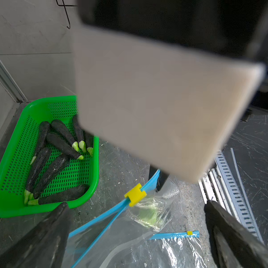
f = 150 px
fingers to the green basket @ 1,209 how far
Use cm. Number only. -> 43.8
